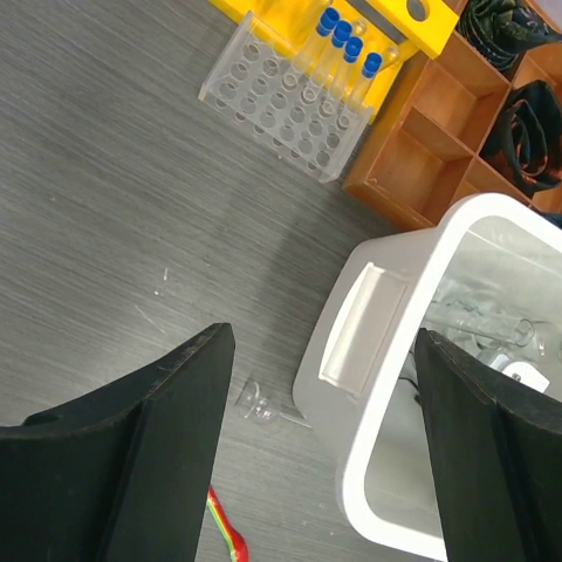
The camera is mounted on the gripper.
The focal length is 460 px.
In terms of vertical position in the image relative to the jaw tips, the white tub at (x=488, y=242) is further up.
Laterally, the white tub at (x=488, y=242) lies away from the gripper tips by 0.12 meters right.
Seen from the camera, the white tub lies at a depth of 0.35 meters.
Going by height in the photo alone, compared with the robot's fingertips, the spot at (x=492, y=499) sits lower.
